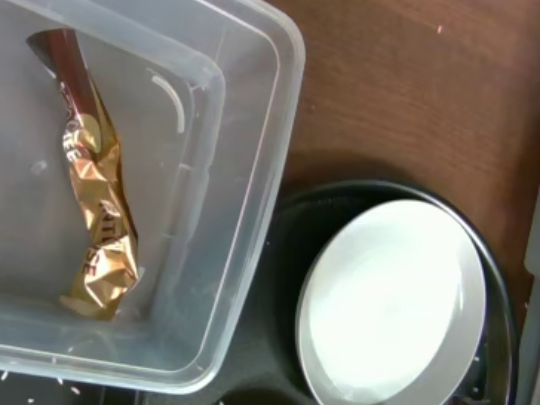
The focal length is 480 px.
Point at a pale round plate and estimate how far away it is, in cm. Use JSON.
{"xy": [390, 313], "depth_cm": 39.8}
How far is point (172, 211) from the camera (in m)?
0.32
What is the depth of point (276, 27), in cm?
22.6
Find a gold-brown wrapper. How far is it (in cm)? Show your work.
Pixel: (107, 278)
Edge pixels: (68, 30), (105, 319)
Apparent size = √((105 - 68)² + (319 - 30)²) = 291 px
Real size ≈ 15.7 cm
Distance = focal length · real size / apparent size = 480 · 15.7 / 291 = 25.9 cm
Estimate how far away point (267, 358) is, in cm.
35.9
